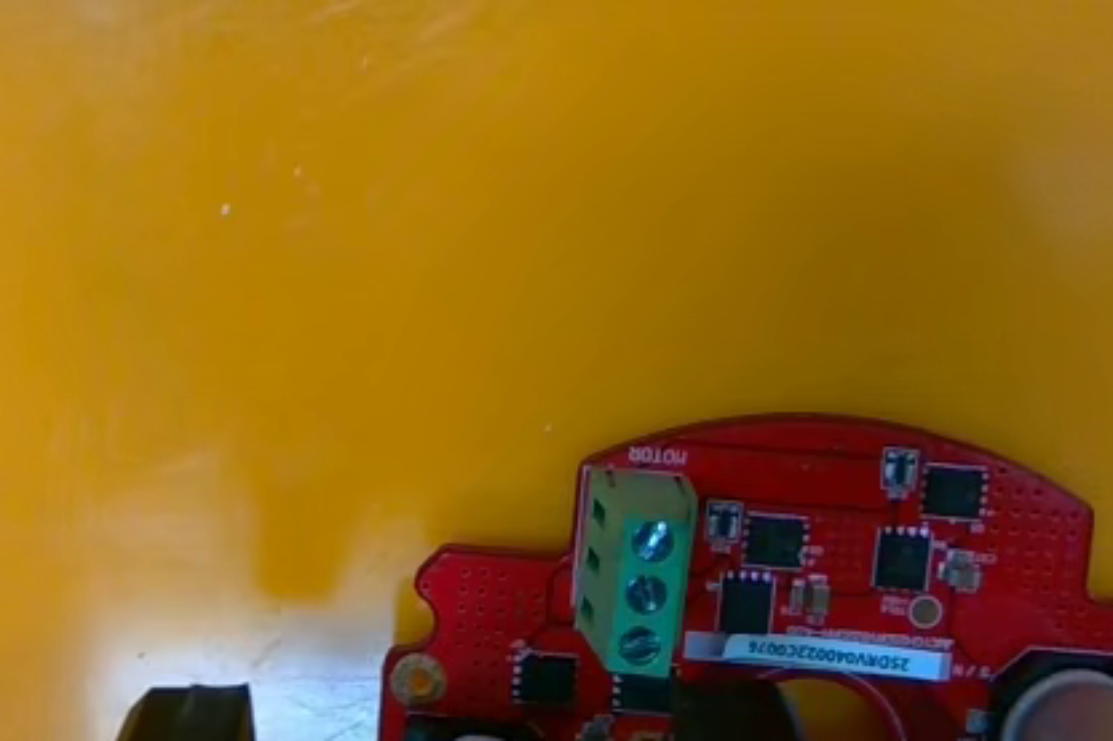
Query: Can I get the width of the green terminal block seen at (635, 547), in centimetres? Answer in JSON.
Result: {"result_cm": 1.2}
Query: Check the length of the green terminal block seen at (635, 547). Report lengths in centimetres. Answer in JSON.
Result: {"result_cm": 2.1}
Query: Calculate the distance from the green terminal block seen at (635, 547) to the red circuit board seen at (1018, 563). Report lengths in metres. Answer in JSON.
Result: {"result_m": 0.042}
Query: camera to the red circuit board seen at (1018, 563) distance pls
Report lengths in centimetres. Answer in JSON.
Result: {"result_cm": 11.1}
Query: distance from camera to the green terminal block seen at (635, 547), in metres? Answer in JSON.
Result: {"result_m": 0.104}
